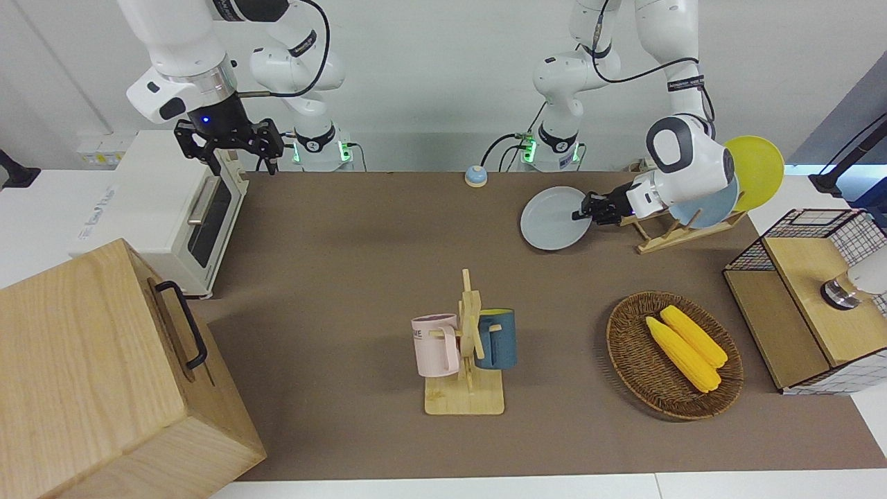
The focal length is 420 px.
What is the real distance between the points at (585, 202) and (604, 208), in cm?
4.5
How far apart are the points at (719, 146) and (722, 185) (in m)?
0.075
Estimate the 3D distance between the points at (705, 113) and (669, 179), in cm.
18.5
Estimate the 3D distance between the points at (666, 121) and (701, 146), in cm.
8.3
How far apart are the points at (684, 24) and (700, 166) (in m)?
0.268
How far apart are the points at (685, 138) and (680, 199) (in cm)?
12.8
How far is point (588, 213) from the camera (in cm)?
104.6
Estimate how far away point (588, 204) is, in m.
1.011
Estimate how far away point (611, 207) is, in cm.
100.8
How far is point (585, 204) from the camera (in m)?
1.019
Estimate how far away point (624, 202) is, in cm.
95.9
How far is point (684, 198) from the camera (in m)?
0.883
